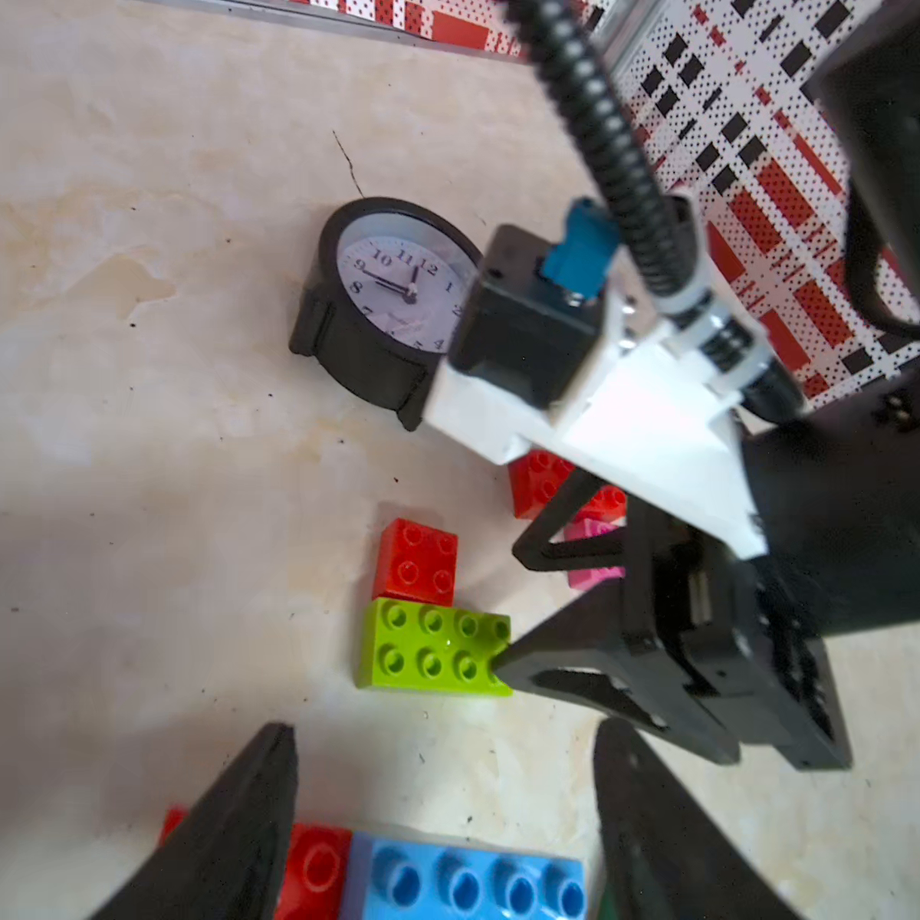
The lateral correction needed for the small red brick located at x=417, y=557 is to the left.
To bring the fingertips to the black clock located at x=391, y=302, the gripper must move 0.026 m to the left, 0.032 m up and 0.214 m forward.
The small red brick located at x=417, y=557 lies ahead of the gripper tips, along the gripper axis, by 0.122 m.
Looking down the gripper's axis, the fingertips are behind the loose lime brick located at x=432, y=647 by 0.095 m.
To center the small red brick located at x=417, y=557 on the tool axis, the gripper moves 0.011 m to the left and 0.052 m down.
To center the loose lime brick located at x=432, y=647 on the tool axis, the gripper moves 0.004 m to the left and 0.075 m down.
